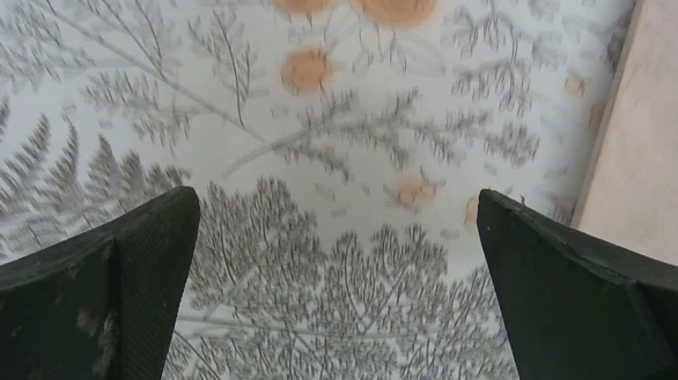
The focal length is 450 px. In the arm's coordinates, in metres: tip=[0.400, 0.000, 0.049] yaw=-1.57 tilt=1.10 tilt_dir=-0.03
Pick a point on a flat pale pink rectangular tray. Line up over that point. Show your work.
Flat pale pink rectangular tray: at (661, 94)
Going straight down, the gripper lands at: (331, 206)
Error right in the image ≈ 0.142 m
Error up in the image ≈ 0.049 m
Image right, in the arm's axes = (cos(yaw), sin(yaw)) = (cos(-1.57), sin(-1.57)) = (0.001, -1.000)
Image up, in the arm's axes = (-sin(yaw), cos(yaw)) = (1.000, 0.001)
Move = error right × image right + error up × image up = 0.142 × (0.001, -1.000) + 0.049 × (1.000, 0.001) = (0.049, -0.142) m
New position = tip + move = (0.400, 0.000) + (0.049, -0.142) = (0.449, -0.142) m
Distance to move = √(0.049² + (-0.142)²) = 0.150 m
Already lined up (within 0.02 m)? 0.150 ≥ 0.02, so no
